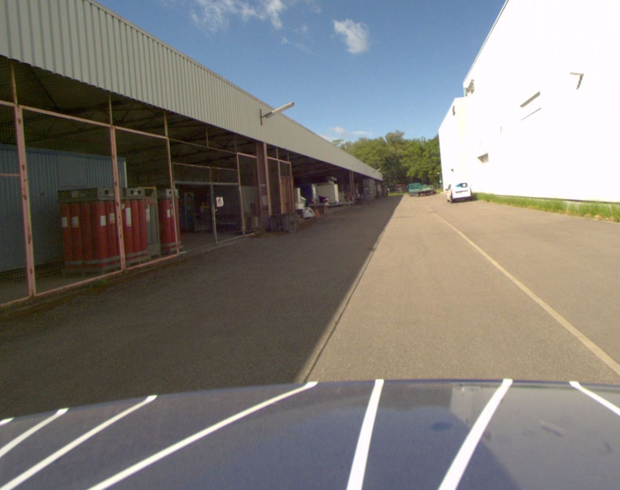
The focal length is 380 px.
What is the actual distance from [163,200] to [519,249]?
948 centimetres

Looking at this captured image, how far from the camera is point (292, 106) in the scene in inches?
615

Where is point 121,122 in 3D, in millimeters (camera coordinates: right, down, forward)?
(-7527, -5078, 16650)

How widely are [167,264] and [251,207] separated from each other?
7.12 m

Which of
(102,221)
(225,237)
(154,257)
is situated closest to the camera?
(102,221)

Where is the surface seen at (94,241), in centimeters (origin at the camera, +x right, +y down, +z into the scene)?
(-433, -14, 893)

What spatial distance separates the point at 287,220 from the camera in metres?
16.4

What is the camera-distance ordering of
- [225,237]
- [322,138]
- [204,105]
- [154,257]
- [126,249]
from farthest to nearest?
1. [322,138]
2. [225,237]
3. [204,105]
4. [154,257]
5. [126,249]

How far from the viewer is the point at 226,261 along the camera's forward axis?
10.9 meters

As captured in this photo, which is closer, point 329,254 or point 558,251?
point 558,251

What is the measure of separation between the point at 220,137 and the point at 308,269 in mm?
14562

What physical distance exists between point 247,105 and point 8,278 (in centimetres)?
864

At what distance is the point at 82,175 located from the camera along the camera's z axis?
1060 centimetres

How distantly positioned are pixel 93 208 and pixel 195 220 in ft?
34.6

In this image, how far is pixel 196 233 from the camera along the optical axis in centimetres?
1937

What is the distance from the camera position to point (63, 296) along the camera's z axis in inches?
312

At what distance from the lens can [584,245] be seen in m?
7.95

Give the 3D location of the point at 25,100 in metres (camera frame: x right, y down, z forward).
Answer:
(-8.47, -4.50, 12.85)

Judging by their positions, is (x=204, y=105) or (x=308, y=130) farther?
(x=308, y=130)

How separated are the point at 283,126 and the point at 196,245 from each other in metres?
7.55

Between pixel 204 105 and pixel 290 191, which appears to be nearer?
pixel 204 105

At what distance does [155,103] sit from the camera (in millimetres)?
9675

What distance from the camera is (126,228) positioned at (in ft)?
31.7
